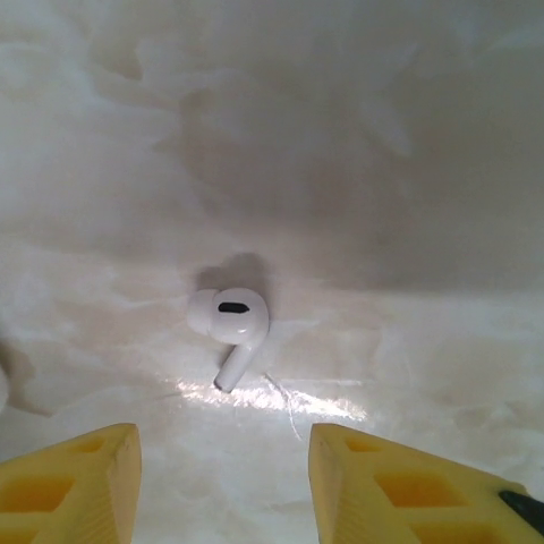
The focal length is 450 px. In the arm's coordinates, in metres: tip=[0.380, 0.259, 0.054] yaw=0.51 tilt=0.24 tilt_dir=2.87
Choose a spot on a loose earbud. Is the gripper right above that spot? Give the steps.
Loose earbud: at (232, 322)
Going straight down, the gripper lands at: (247, 359)
Offset right in the image ≈ -0.003 m
Offset up in the image ≈ 0.015 m
Image right, in the arm's axes = (cos(yaw), sin(yaw)) = (cos(0.51), sin(0.51)) = (0.873, 0.488)
Image up, in the arm's axes = (-sin(yaw), cos(yaw)) = (-0.488, 0.873)
Move = offset right * image right + offset up * image up = -0.003 * (0.873, 0.488) + 0.015 * (-0.488, 0.873) = (-0.010, 0.012) m
New position = tip + move = (0.380, 0.259) + (-0.010, 0.012) = (0.370, 0.271) m
Distance to move = sqrt((-0.010)^2 + 0.012^2) = 0.016 m
Lined up (within 0.02 m)? 0.016 < 0.02, so yes
